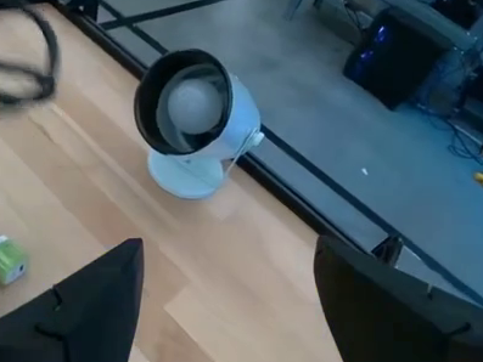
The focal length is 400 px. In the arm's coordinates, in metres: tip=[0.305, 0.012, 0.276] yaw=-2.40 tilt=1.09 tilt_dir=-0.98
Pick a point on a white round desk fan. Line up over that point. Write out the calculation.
White round desk fan: pixel (194, 105)
Spot straight below the gripper: below the image
Offset right in the image: about 0.030 m
Offset up in the image: about 0.275 m
Image right, in the arm's axes = (cos(yaw), sin(yaw)) = (cos(-2.40), sin(-2.40)) = (-0.737, -0.675)
Image up, in the arm's axes = (-sin(yaw), cos(yaw)) = (0.675, -0.737)
Move = offset right * image right + offset up * image up = 0.030 * (-0.737, -0.675) + 0.275 * (0.675, -0.737) = (0.164, -0.223) m
New position = tip + move = (0.305, 0.012) + (0.164, -0.223) = (0.469, -0.211) m
Distance to move = sqrt(0.164^2 + (-0.223)^2) = 0.277 m
Lined up before moving (within 0.02 m)? 0.277 >= 0.02, so no
